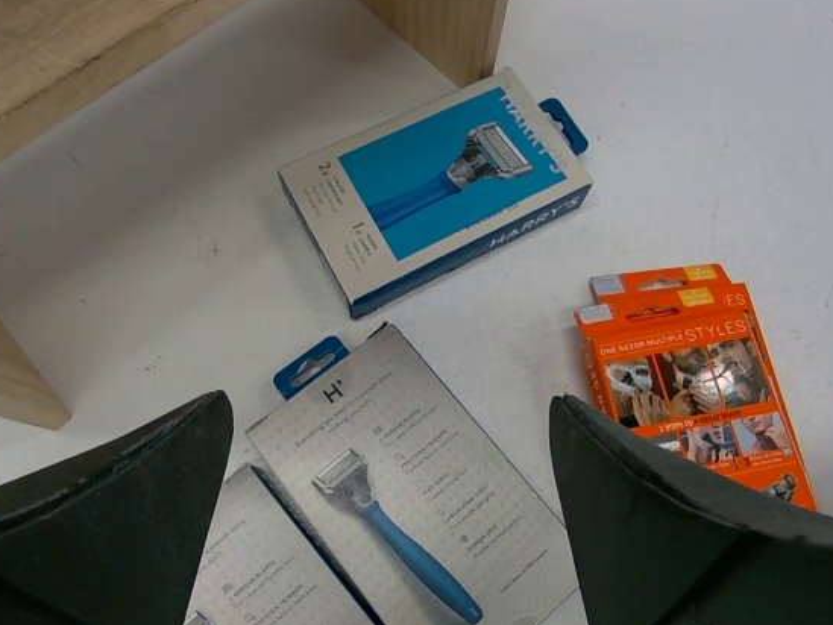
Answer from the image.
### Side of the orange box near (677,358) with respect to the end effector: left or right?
right

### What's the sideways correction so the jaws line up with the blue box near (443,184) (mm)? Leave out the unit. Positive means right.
+22

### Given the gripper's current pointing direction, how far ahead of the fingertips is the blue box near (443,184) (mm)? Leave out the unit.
257

